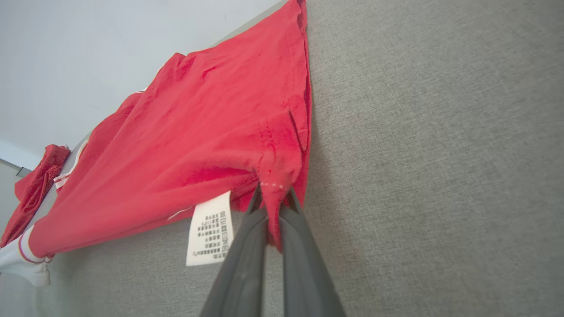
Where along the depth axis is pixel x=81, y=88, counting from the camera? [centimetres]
67.1 cm
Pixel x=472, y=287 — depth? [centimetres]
9.2 cm
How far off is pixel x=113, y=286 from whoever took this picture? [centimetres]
20.0 cm
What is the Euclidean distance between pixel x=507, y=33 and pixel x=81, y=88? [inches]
38.8 in
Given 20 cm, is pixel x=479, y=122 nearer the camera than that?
Yes
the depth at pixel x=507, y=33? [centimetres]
13.1 cm
